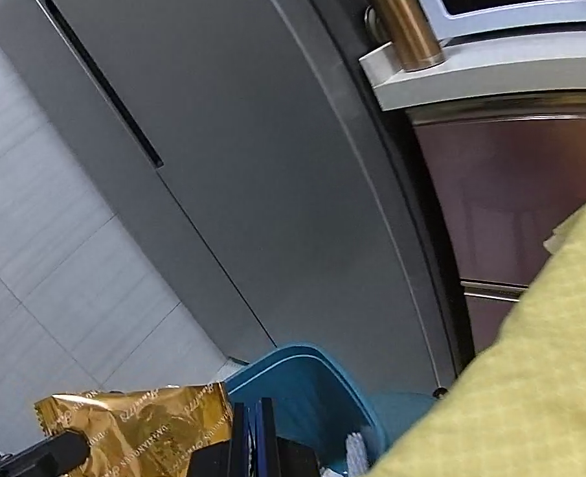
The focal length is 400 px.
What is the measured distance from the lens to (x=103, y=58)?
67.7cm

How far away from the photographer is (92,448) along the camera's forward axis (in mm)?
153

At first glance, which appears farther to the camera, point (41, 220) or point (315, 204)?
point (41, 220)

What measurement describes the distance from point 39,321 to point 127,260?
34.0 cm

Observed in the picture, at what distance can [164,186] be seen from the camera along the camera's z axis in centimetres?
85.4

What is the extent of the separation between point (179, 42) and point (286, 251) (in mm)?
420

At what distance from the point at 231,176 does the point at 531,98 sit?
0.50 m

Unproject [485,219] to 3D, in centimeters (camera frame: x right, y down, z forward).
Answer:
(29.4, -4.0, 55.7)

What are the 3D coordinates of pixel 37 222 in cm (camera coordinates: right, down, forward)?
(-74.2, -7.8, 99.9)

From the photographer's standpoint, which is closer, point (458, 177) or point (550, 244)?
point (550, 244)

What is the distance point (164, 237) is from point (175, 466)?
2.984 feet

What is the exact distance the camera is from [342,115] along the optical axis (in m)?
0.51

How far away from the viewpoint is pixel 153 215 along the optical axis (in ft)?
3.21

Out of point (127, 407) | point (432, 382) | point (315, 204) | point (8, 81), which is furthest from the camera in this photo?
point (8, 81)

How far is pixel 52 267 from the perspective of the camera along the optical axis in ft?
3.36

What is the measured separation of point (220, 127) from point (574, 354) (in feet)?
1.94

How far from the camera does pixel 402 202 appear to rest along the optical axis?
602 mm

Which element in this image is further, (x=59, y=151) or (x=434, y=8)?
(x=59, y=151)

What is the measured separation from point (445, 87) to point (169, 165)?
55.4 centimetres

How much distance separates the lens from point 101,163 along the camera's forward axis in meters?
0.97

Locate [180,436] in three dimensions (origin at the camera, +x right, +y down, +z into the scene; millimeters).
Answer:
(-55, 98, 175)

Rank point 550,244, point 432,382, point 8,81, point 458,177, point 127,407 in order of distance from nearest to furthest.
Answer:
point 127,407 < point 550,244 < point 458,177 < point 432,382 < point 8,81

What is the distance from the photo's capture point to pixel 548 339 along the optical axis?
18.9cm
